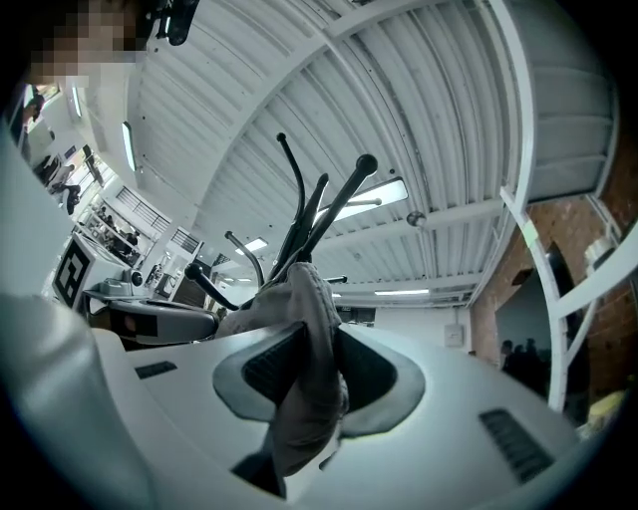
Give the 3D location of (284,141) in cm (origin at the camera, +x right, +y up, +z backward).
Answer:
(-8.0, 24.8, -29.0)

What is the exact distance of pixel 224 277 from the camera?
583.5cm

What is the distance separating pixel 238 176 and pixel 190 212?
5.952ft

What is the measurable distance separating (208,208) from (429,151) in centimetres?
373.7

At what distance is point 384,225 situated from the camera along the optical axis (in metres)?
1.982

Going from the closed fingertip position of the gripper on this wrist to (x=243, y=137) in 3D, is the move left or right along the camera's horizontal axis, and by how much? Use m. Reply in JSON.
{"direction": "left", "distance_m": 0.867}

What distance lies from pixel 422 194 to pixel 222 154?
7.601ft

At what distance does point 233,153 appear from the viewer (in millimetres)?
1565

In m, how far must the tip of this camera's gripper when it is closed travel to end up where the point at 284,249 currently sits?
0.172

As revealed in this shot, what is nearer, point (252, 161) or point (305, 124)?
point (305, 124)

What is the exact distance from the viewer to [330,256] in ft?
10.309

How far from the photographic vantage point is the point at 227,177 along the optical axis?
75.45 inches

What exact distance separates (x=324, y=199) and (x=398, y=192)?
0.998 m

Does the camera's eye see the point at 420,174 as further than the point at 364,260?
No

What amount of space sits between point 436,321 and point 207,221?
645.6 centimetres

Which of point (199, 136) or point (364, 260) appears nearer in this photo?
point (199, 136)

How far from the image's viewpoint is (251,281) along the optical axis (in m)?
5.572

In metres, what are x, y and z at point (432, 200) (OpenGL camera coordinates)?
(1.317, 0.603, -1.483)

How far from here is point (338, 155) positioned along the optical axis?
1.375 meters

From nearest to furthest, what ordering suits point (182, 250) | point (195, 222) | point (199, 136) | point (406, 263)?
1. point (199, 136)
2. point (406, 263)
3. point (195, 222)
4. point (182, 250)

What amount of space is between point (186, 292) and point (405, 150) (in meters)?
7.032

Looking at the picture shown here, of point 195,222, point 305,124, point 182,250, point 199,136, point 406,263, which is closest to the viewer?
point 305,124

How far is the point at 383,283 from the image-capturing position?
139.81 inches

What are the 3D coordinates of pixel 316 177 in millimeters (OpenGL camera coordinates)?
(-44, 874, -1666)

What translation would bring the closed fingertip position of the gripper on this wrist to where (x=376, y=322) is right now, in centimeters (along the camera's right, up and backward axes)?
(174.5, -213.6, -415.2)

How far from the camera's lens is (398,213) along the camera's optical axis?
178.8 cm

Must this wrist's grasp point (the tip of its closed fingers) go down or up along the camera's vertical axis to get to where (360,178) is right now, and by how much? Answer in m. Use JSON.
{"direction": "up", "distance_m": 0.127}
